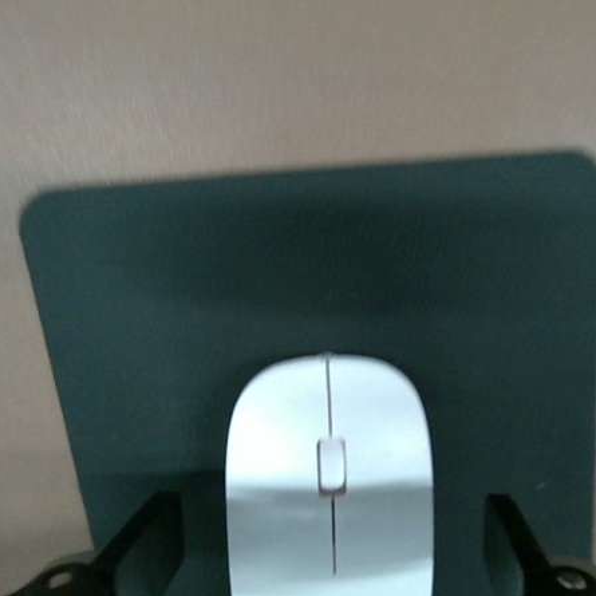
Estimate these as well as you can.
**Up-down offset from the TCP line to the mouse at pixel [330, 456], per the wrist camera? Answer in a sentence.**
Viewed through the wrist-mounted camera, the mouse is displaced vertically from the gripper's boresight by 2.8 centimetres up.

